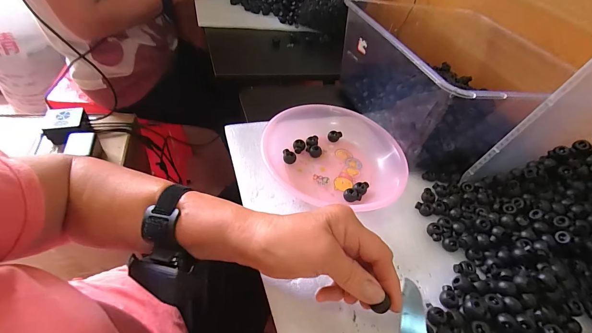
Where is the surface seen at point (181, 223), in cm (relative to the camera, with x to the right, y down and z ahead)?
(-10.4, 5.2, 27.2)

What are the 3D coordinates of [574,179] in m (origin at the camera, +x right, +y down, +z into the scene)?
(0.360, 0.017, 0.387)

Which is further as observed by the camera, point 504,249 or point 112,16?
point 112,16

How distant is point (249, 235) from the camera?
24.8 cm

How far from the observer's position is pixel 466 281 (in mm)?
320

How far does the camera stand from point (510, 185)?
0.416 m

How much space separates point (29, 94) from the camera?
3.888 ft

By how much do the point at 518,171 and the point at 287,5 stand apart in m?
0.630

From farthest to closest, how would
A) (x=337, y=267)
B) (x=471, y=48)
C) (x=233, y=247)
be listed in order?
(x=471, y=48) > (x=233, y=247) > (x=337, y=267)

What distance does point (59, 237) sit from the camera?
303 millimetres

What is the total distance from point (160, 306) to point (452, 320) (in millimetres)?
370

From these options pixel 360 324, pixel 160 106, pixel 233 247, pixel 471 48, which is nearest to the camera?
pixel 233 247

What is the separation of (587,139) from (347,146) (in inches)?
12.43

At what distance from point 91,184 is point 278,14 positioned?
0.625 meters

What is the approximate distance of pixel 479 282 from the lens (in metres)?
0.319

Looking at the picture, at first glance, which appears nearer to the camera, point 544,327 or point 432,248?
point 544,327

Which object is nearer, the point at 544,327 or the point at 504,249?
the point at 544,327

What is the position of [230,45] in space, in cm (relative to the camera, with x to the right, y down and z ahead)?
(-15.3, -28.2, 69.7)

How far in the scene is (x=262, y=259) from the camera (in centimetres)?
24.6

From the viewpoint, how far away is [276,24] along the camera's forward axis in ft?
2.416

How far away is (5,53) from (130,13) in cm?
78.7

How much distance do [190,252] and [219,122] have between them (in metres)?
0.764

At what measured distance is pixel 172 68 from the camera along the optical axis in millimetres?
853
